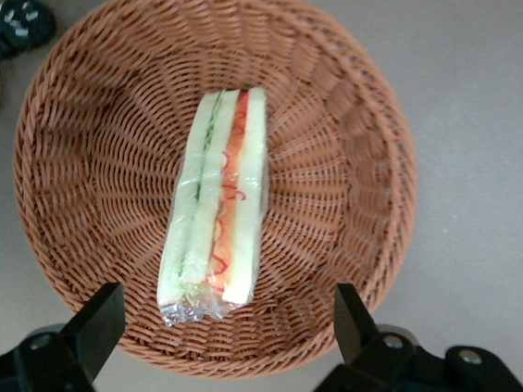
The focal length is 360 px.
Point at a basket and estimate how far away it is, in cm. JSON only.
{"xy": [349, 132], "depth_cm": 26.7}
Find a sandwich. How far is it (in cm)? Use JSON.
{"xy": [217, 202], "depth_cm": 21.1}
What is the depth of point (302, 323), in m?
0.280
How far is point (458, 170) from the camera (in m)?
0.284
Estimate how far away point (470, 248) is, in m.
0.295
